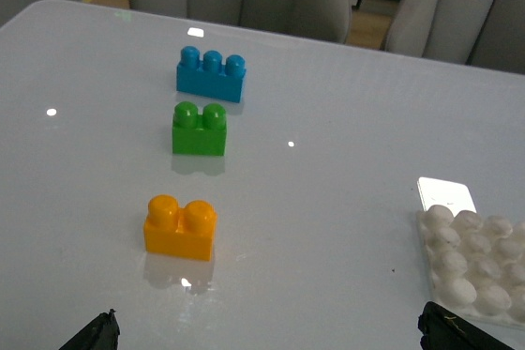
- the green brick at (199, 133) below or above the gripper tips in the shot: above
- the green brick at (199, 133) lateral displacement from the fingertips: left by 4 centimetres
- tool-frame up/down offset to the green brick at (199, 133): down by 5 centimetres
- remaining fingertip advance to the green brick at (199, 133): 35 centimetres
